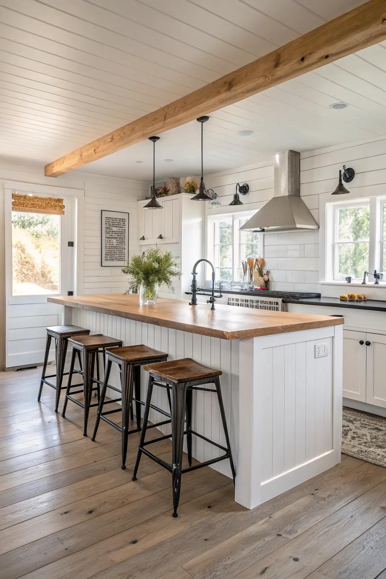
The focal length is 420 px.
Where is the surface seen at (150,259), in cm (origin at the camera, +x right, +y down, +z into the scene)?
(-36, -25, 353)

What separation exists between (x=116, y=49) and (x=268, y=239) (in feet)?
10.4

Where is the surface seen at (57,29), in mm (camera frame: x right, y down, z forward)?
(-764, -1468, 2354)

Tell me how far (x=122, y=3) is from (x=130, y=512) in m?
2.63

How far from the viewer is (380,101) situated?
3.32 meters

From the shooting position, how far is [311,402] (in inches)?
101

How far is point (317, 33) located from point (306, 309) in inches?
102

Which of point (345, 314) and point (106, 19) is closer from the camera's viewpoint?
point (106, 19)

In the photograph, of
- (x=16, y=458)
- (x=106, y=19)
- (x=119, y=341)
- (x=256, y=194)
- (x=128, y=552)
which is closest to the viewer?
(x=128, y=552)

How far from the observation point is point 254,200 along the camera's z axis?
212 inches

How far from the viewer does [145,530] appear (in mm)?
2057

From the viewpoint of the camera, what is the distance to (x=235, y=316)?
2785 mm

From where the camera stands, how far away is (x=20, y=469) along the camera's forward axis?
269 cm

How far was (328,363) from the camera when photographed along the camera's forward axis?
2672mm

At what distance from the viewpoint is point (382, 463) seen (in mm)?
2752

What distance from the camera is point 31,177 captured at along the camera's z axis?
17.9 ft

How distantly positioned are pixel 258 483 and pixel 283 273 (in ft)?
10.5

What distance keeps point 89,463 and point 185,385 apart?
3.32 feet

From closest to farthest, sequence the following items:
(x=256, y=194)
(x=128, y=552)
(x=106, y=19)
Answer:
(x=128, y=552)
(x=106, y=19)
(x=256, y=194)

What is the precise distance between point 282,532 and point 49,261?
15.3ft

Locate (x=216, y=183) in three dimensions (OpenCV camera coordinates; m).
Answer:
(0.33, -1.51, 5.95)

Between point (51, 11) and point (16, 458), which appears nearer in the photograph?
point (51, 11)

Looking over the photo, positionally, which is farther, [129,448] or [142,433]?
[129,448]
